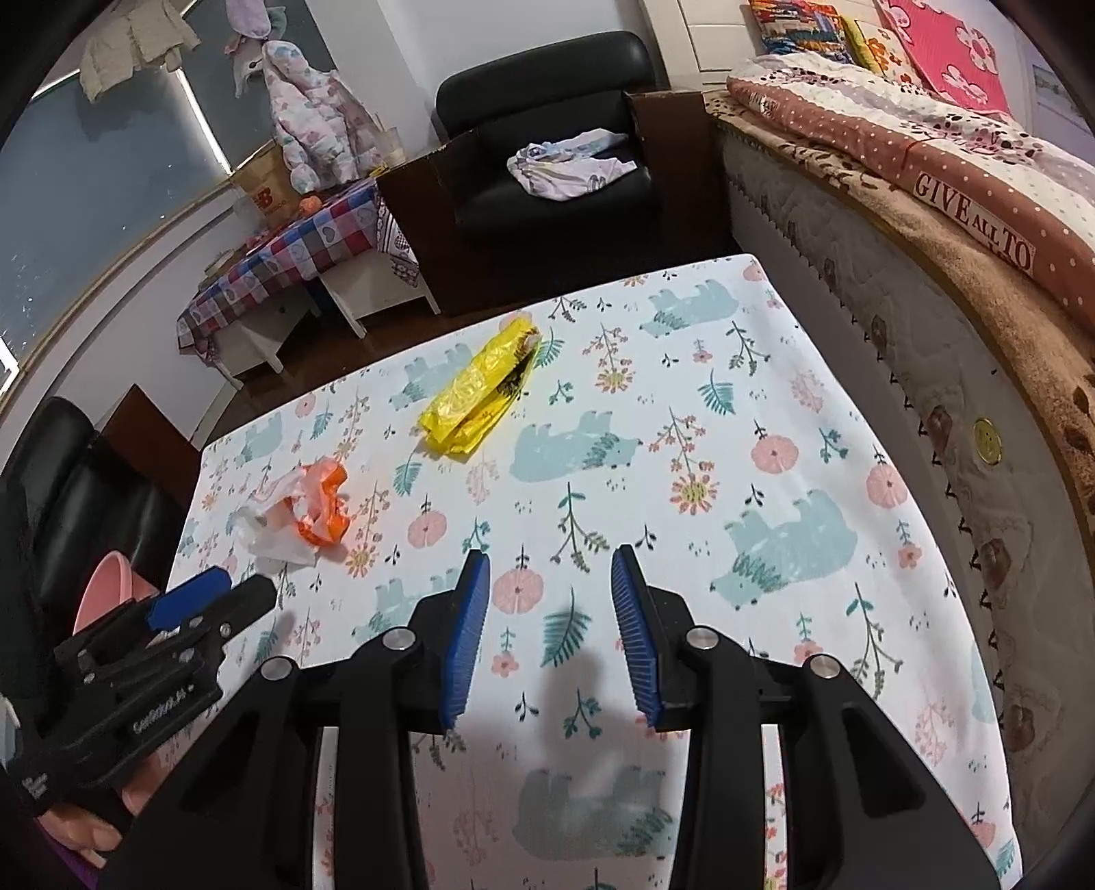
real length of the yellow wrapper? No need to be exact. Don't use digits. ninety-three millimetres
How wide is the yellow wrapper, for grasping purposes? No need to be exact. Don't use digits. thirty-three millimetres
What's the depth to the floral cloth near (678,422)? No need to be exact. Don't use digits. two hundred one millimetres
